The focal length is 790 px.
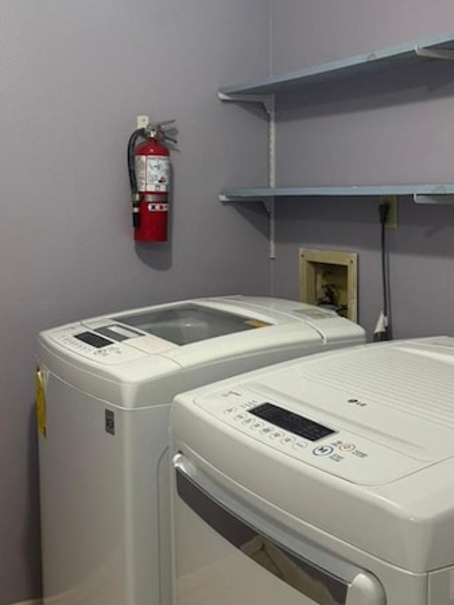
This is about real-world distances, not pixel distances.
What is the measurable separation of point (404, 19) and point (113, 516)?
62.7 inches

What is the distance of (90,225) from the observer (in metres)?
2.60

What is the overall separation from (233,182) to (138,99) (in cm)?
47

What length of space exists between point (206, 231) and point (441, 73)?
99 cm

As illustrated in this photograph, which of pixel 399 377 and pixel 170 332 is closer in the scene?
pixel 399 377

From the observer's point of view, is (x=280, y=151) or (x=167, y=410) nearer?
(x=167, y=410)

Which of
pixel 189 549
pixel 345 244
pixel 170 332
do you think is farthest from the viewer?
pixel 345 244

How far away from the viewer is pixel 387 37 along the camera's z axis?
2.36m

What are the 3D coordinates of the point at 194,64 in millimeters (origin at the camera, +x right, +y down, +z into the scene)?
(-115, -837, 2731)

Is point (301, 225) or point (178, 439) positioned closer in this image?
point (178, 439)

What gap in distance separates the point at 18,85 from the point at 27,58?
92mm

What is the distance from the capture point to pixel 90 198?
2589 millimetres

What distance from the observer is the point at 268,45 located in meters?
2.89

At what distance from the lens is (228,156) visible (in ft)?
9.33

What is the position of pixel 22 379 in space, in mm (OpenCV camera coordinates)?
(-674, 252, 2549)

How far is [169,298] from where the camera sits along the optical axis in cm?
277

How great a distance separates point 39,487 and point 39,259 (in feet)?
2.40

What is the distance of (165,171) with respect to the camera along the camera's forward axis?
8.36 feet

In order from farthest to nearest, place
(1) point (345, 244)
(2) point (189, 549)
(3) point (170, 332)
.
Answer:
1. (1) point (345, 244)
2. (3) point (170, 332)
3. (2) point (189, 549)

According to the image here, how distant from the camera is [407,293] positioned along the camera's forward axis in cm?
236

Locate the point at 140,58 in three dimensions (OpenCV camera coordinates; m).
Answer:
(-0.29, -0.83, 2.62)

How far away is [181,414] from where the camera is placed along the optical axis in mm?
1543

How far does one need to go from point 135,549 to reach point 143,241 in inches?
45.4
